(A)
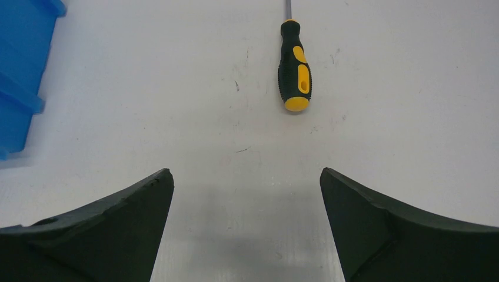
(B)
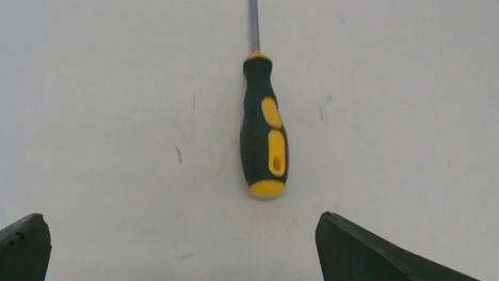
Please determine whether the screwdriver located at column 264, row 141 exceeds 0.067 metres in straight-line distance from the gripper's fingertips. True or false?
true
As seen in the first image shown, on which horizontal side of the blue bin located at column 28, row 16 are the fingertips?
right
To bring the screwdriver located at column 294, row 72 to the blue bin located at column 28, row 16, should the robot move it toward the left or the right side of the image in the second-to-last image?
left
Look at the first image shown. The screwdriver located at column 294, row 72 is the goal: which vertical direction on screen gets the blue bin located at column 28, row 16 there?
down
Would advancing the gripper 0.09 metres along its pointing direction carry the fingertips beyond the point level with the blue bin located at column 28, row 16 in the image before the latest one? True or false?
false
